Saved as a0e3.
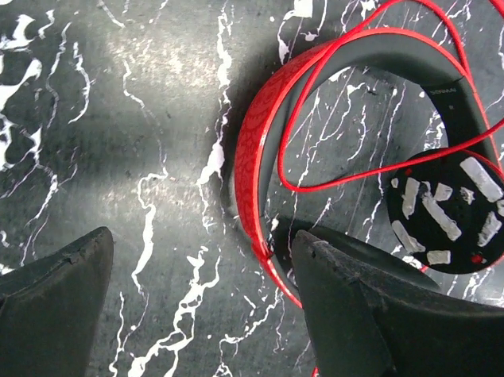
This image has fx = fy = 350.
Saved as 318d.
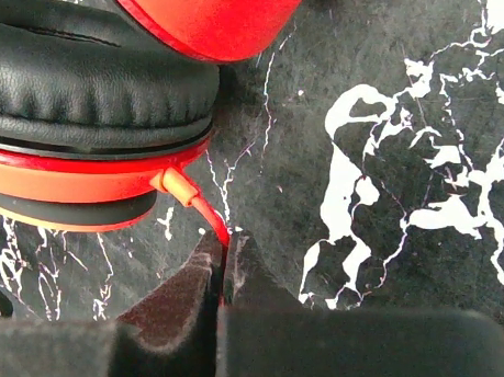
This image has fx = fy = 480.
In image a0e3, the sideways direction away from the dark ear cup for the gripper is left.
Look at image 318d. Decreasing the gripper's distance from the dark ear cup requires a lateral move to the left.
